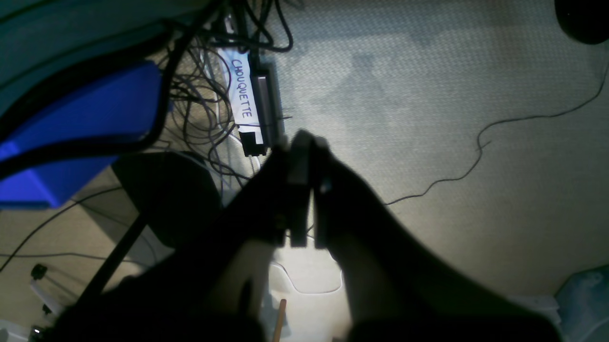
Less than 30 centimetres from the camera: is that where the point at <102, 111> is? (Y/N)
Y
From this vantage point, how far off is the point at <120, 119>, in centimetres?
17.3 centimetres
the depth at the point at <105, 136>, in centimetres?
16.0 centimetres
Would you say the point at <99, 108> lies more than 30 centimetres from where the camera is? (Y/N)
N
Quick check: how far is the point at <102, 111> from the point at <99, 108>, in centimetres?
0.2 centimetres
